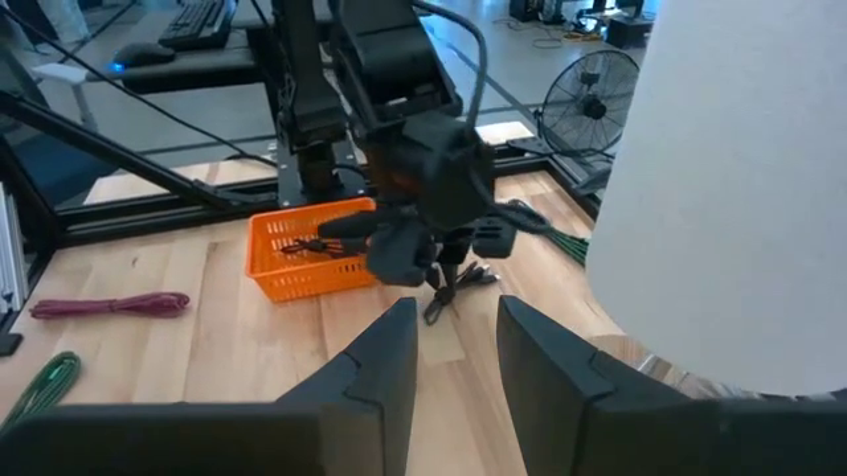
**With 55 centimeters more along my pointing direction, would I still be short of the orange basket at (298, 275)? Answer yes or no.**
No

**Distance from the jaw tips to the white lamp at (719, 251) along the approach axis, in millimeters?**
79 millimeters

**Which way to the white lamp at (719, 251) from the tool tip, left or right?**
Right

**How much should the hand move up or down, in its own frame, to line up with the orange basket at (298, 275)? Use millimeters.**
Down: 138 millimeters

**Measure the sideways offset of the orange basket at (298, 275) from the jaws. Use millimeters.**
Left: 140 millimeters

